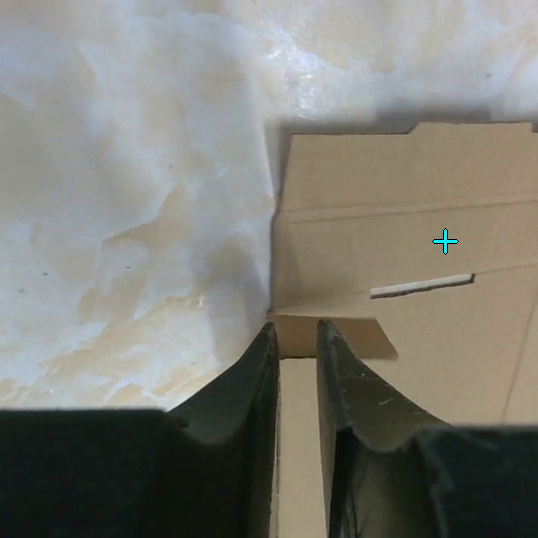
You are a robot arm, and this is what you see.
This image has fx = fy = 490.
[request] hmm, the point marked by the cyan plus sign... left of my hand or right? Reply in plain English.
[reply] Looks like right.
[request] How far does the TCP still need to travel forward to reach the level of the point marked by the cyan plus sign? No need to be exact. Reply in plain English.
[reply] Something like 5 cm.
